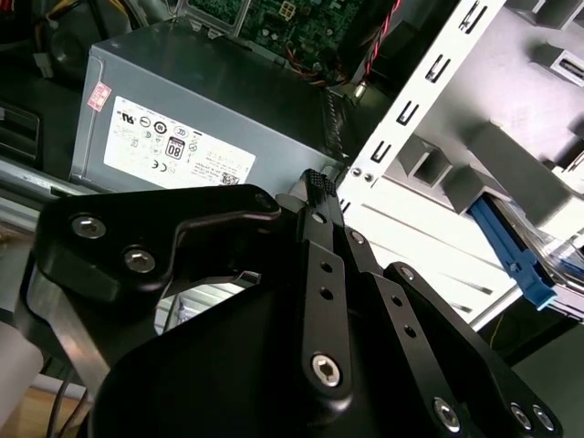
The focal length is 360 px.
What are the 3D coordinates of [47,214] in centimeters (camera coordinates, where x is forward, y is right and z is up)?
(7.1, -4.8, 0.0)

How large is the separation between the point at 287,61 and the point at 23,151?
0.659ft

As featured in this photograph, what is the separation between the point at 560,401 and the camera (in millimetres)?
1600

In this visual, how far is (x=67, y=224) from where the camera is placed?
71mm

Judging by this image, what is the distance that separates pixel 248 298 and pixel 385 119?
0.394ft

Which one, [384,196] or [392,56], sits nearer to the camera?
[392,56]

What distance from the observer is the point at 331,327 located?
0.074 m

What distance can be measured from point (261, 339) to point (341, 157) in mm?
148

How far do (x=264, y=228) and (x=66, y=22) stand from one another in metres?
0.308

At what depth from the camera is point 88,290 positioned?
6.8 centimetres

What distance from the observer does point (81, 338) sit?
6.7 cm

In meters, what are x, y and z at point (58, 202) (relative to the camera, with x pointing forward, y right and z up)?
(0.075, -0.049, 0.003)

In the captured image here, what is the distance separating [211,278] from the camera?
103mm

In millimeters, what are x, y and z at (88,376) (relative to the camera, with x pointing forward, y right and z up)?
(67, -38, -30)

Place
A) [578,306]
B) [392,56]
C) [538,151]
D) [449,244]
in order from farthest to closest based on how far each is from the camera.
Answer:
1. [449,244]
2. [538,151]
3. [578,306]
4. [392,56]

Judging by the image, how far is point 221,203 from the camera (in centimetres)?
10.3

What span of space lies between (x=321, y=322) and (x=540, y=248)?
0.931 feet

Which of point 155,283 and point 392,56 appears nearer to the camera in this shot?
point 155,283

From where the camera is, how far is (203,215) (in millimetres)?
94

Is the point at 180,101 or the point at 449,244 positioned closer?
the point at 180,101

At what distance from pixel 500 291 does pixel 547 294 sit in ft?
0.806

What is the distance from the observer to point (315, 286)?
8.5 centimetres

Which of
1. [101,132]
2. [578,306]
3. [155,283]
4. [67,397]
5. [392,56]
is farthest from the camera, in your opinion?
[67,397]
